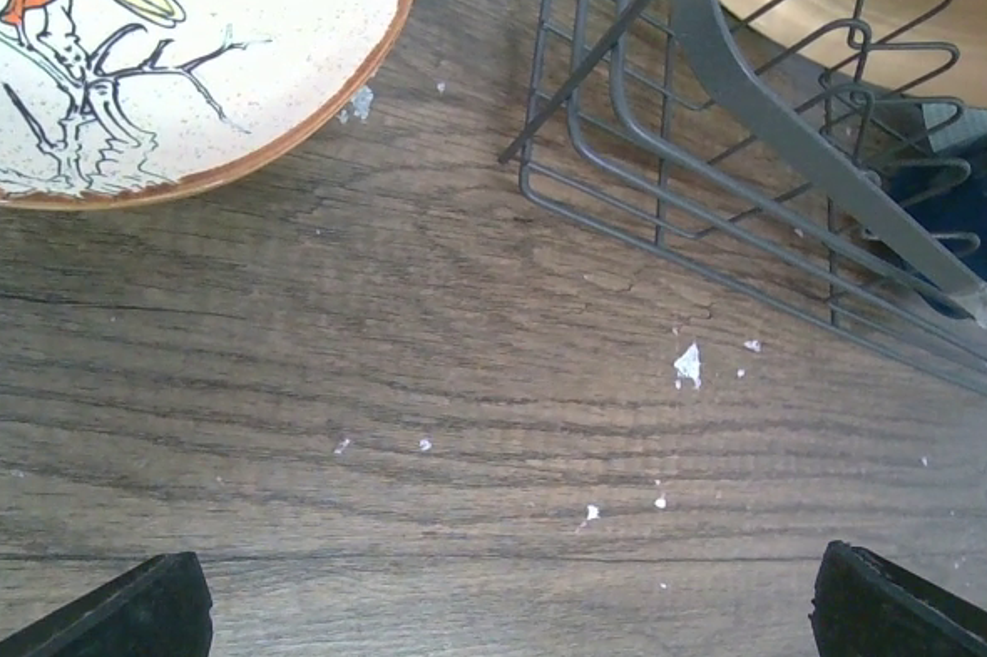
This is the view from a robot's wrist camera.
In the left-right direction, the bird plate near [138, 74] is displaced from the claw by 3.8 in to the left.
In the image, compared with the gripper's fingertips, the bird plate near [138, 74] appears higher.
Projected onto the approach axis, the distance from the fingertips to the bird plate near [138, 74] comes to 4.4 in.
